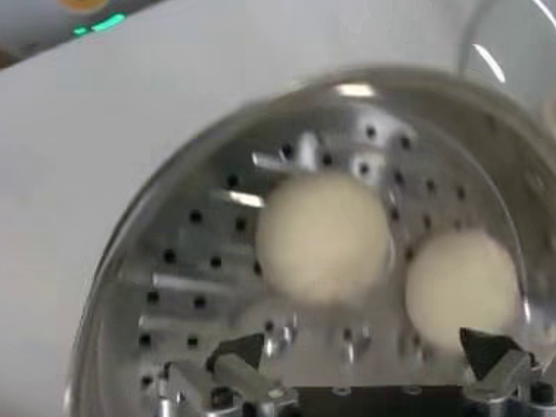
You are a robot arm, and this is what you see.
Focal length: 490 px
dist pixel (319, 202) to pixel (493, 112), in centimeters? 10.3 centimeters
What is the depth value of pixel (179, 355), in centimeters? 27.3 centimeters
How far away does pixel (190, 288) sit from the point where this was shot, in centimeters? 27.2 centimeters
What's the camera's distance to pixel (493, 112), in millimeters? 244 millimeters
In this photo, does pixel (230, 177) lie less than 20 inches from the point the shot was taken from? Yep
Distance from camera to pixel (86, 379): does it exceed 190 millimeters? Yep
